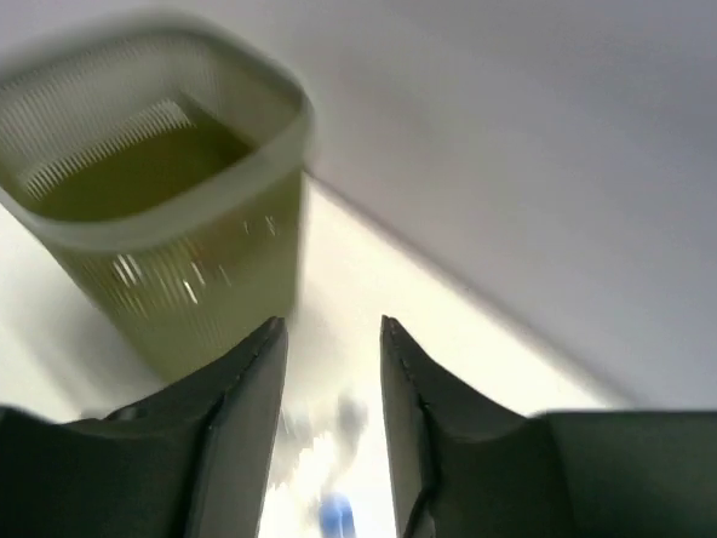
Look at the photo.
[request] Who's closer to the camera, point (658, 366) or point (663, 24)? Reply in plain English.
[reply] Measured from the camera, the closer of point (658, 366) and point (663, 24) is point (663, 24).
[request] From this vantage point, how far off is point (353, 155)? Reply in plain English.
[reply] The depth of point (353, 155) is 66.2 cm.
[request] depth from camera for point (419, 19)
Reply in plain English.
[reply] Point (419, 19) lies at roughly 47.1 cm from the camera.
